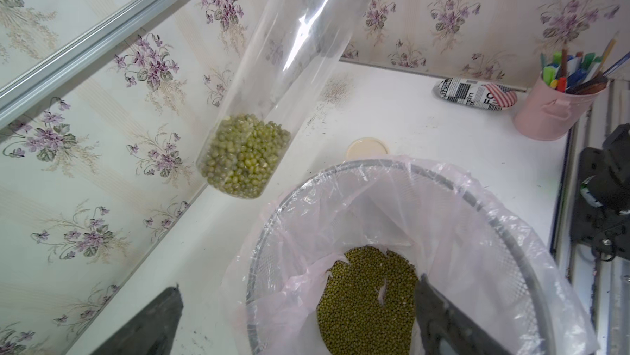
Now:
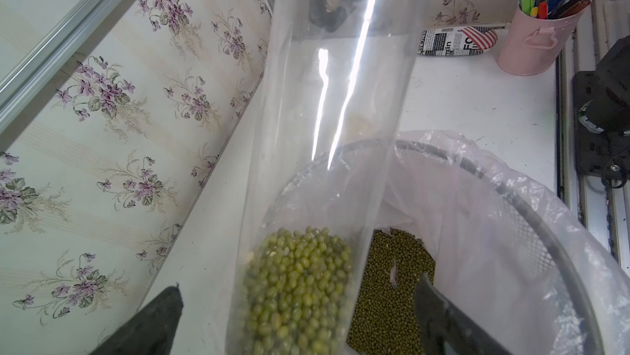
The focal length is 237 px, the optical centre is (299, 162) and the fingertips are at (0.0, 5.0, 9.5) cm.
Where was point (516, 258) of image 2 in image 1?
[497, 286]
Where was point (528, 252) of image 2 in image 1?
[508, 281]
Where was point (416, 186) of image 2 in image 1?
[421, 209]
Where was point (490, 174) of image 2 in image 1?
[487, 208]
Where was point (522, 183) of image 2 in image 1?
[513, 221]
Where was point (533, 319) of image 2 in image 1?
[502, 336]
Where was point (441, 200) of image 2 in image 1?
[440, 226]
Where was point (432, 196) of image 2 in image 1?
[433, 222]
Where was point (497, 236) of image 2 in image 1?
[484, 262]
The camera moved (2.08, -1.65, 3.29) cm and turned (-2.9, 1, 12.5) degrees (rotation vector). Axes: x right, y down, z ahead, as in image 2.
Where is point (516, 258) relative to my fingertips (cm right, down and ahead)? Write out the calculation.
In image 1: (497, 286)
Lens distortion: small, but non-square pixels can throw off triangulation
Depth by eye ≈ 16.7 cm
Right of the camera ≈ 15.3 cm
Down from the camera ≈ 6.3 cm
Offset = (right, down, depth) - fingertips = (15.3, 6.3, 16.7) - (0.0, 5.0, 9.5) = (15.3, 1.3, 7.2) cm
Between the fingers? no
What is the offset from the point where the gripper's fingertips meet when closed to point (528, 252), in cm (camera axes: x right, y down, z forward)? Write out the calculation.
In image 1: (508, 281)
Lens distortion: small, but non-square pixels can throw off triangulation
Depth by eye ≈ 16.0 cm
Right of the camera ≈ 15.5 cm
Down from the camera ≈ 5.7 cm
Offset = (right, down, depth) - fingertips = (15.5, 5.7, 16.0) - (0.0, 5.0, 9.5) = (15.5, 0.7, 6.5) cm
Between the fingers? no
